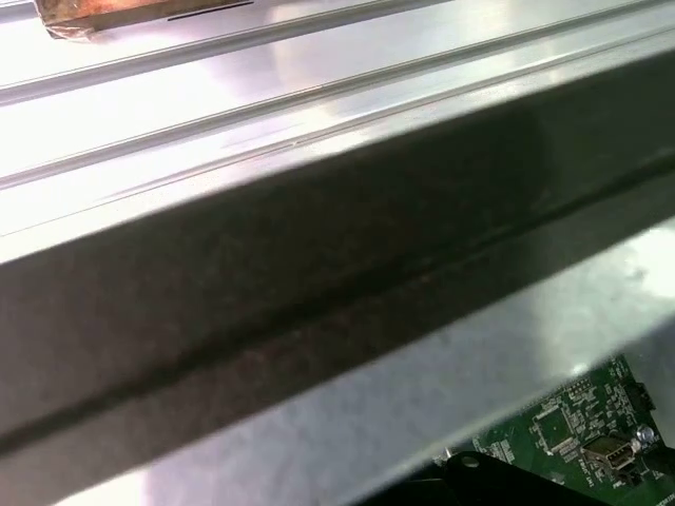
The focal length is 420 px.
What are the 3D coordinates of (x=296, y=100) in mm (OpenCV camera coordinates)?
(-20, -81, 212)

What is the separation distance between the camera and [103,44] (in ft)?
0.65

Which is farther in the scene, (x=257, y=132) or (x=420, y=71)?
(x=420, y=71)

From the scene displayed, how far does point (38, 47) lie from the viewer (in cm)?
19.1

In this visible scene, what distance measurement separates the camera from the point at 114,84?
195mm

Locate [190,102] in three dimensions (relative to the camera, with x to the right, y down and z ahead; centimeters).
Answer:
(-7.1, -7.6, 20.1)

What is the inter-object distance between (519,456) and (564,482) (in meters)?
0.03

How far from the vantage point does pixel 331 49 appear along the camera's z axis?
221 millimetres

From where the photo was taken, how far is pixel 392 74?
225 mm

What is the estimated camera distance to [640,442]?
194mm

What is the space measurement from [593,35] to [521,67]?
5.7cm

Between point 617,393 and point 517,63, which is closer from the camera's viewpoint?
point 617,393

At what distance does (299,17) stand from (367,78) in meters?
0.05

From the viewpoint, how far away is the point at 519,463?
18.0cm

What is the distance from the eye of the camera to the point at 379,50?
0.741 feet

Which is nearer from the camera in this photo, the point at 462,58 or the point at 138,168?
the point at 138,168

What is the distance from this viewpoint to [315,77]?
0.22 metres

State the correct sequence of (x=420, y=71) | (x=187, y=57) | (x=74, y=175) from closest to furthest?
(x=74, y=175) → (x=187, y=57) → (x=420, y=71)

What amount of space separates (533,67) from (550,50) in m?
0.02

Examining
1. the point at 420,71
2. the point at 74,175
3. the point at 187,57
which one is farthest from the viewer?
the point at 420,71

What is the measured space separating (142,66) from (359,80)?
0.352 ft

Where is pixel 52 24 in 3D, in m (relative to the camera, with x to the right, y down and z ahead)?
(-0.128, -0.106, 0.187)

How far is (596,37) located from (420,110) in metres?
0.13
